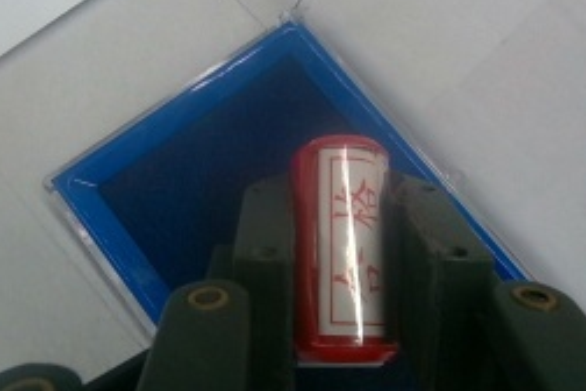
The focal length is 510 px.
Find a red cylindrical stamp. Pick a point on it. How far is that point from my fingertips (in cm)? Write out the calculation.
Where the fingertips would meet: pixel (334, 219), depth ≈ 11.2 cm
Red cylindrical stamp: pixel (340, 161), depth ≈ 9.3 cm
Forward = object depth − fingertip depth = 9.3 − 11.2 = -1.9 cm
Right of the fingertips ≈ 0.0 cm
Down from the fingertips ≈ -1.2 cm
Total distance = √(forward² + right² + down²) = √((-1.9)² + 0.0² + (-1.2)²) = 2.2 cm
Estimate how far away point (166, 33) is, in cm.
16.2
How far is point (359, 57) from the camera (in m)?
0.166
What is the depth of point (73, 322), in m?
0.136
